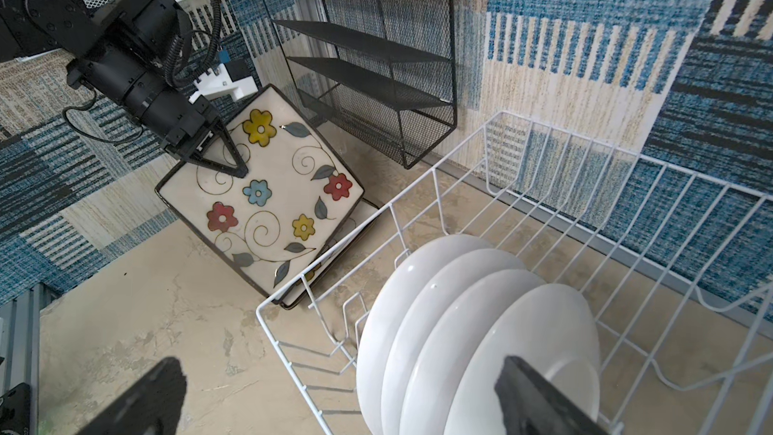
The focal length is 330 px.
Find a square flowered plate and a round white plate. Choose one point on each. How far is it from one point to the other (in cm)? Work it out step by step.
Square flowered plate: pixel (268, 217), depth ≈ 45.8 cm
Round white plate: pixel (460, 329), depth ≈ 23.0 cm
Gap in the image plane ≈ 19.7 cm
Depth gap = 45.8 − 23.0 = 22.8 cm
Straight-line distance = √(gap in the image plane² + depth gap²) = √(19.7² + 22.8²) = 30.1 cm
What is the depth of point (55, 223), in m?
0.619
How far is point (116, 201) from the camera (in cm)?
67.1
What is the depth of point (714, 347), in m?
0.338
